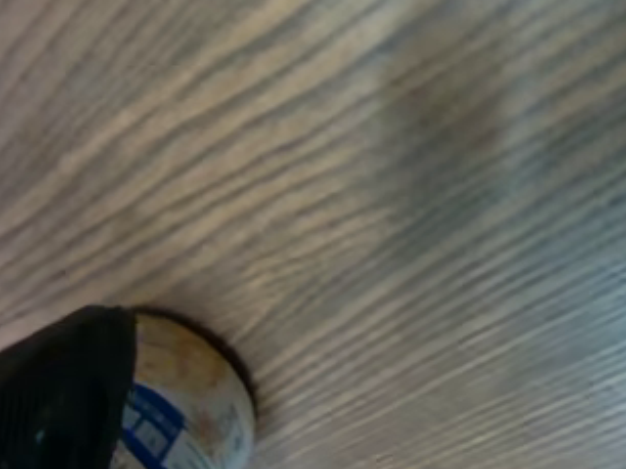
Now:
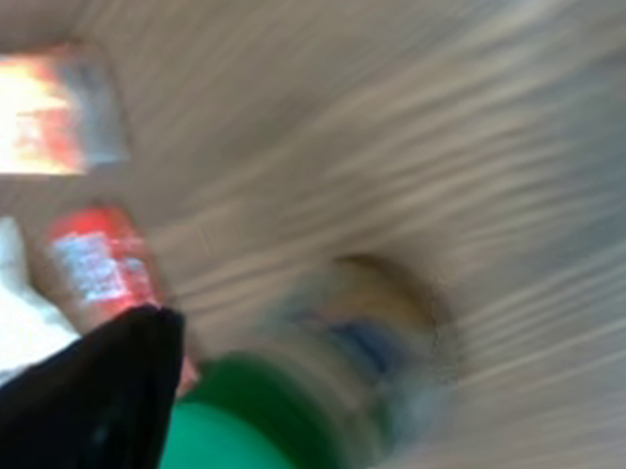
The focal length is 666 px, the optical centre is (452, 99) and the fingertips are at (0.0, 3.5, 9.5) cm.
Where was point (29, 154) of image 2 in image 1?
out of view
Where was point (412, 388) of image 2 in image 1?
[212, 456]
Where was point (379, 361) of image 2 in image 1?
[166, 433]
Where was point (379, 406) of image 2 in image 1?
out of view
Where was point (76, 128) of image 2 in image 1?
out of view
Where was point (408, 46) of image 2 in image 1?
[161, 58]
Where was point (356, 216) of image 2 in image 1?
[132, 260]
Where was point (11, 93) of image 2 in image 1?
out of view
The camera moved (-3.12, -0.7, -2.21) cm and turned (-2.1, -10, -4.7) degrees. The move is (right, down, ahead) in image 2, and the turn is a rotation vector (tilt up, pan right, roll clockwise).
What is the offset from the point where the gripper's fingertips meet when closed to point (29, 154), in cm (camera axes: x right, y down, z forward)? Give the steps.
Same point in image 1: out of view, so can't triangulate
Depth by eye ≈ 28.2 cm
Right of the camera ≈ -18.1 cm
Down from the camera ≈ 2.3 cm
From the fingertips = (right, down, depth) - fingertips = (-18.1, 2.3, 28.2) - (0.0, 3.5, 9.5) = (-18.1, -1.2, 18.7) cm
Between the fingers? no
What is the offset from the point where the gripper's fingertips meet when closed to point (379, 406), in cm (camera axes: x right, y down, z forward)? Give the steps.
Same point in image 1: out of view, so can't triangulate
Depth by eye ≈ 20.1 cm
Right of the camera = (x - centre x) * depth / focal length = (379 - 452) * 20.1 / 666 = -2.2 cm
Down from the camera = (y - centre y) * depth / focal length = (406 - 99) * 20.1 / 666 = 9.3 cm
From the fingertips = (right, down, depth) - fingertips = (-2.2, 9.3, 20.1) - (0.0, 3.5, 9.5) = (-2.2, 5.8, 10.6) cm
Between the fingers? no
